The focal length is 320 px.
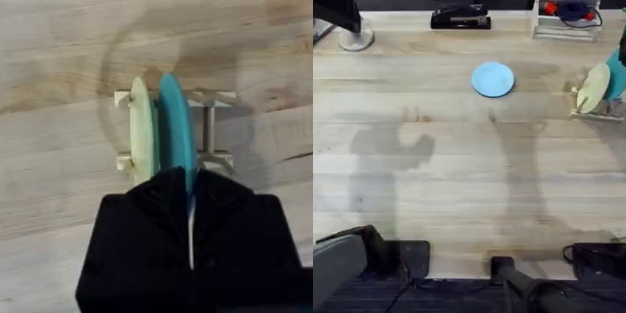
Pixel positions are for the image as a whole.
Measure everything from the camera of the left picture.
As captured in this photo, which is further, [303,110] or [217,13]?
[303,110]

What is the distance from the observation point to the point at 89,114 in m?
0.34

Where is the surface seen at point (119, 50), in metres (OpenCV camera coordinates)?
(-0.037, -0.108, 0.329)

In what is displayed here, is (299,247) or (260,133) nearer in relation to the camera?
(260,133)

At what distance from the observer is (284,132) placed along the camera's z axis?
1.156 feet

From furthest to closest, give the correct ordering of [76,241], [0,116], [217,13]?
[76,241] → [0,116] → [217,13]

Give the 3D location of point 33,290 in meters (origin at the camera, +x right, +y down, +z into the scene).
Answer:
(-0.144, 0.158, 0.392)

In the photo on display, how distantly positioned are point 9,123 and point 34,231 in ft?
0.41

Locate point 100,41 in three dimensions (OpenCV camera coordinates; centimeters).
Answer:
(-5.6, -11.6, 32.6)

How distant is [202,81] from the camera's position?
13.27 inches

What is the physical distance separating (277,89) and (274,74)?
1.7 cm

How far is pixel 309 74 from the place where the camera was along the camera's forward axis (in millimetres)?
337

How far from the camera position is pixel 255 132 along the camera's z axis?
35.2 centimetres

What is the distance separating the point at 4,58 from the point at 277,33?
28.0 centimetres

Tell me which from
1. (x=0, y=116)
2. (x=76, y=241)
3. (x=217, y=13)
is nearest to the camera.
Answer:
(x=217, y=13)

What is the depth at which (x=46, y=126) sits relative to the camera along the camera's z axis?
34.6cm

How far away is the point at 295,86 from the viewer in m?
0.34

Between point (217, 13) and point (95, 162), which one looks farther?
point (95, 162)

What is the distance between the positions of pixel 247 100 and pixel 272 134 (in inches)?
1.96

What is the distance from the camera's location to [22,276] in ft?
1.27

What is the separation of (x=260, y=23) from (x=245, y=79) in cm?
5.9

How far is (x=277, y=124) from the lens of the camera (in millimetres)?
350

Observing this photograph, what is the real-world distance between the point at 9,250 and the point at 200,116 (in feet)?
0.86
